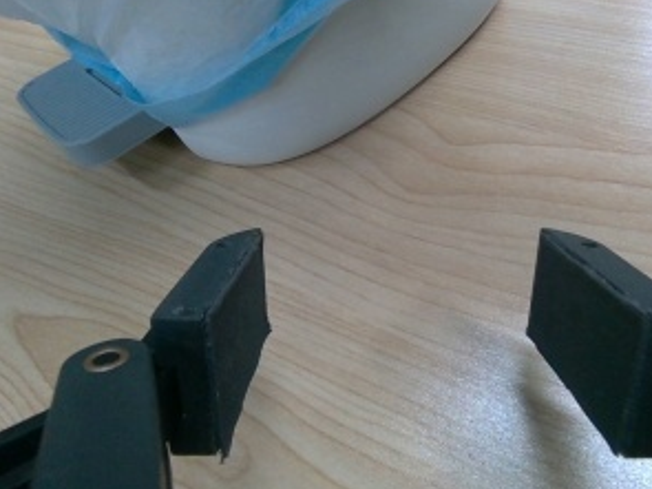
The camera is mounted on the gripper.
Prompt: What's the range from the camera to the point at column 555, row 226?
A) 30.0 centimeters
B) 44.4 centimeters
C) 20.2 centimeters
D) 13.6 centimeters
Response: D) 13.6 centimeters

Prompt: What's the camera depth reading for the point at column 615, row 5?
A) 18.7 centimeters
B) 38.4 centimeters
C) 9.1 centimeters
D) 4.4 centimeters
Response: A) 18.7 centimeters

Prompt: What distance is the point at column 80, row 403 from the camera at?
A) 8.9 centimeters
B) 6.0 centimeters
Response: B) 6.0 centimeters

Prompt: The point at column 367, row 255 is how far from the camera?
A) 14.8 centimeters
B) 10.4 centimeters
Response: A) 14.8 centimeters

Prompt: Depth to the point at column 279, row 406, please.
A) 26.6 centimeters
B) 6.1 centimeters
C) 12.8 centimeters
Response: C) 12.8 centimeters

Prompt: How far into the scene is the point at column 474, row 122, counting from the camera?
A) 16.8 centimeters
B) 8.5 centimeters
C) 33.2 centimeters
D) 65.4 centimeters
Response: A) 16.8 centimeters

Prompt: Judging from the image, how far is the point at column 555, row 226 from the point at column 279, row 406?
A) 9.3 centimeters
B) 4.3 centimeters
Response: A) 9.3 centimeters

